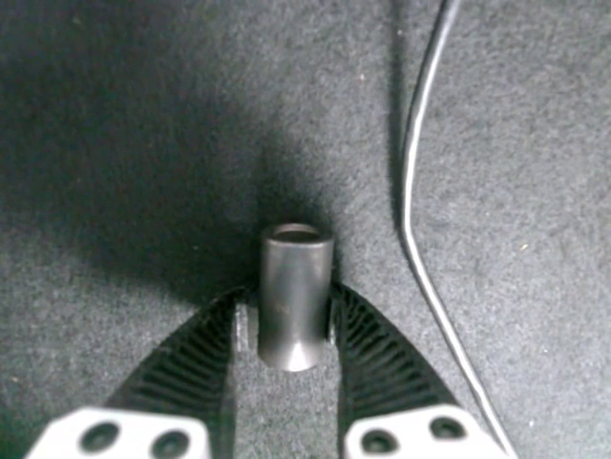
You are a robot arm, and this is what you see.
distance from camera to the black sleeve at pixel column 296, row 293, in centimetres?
10.6 centimetres

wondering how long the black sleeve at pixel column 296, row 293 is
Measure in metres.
0.038 metres

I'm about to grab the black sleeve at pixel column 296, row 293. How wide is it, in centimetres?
1.8 centimetres

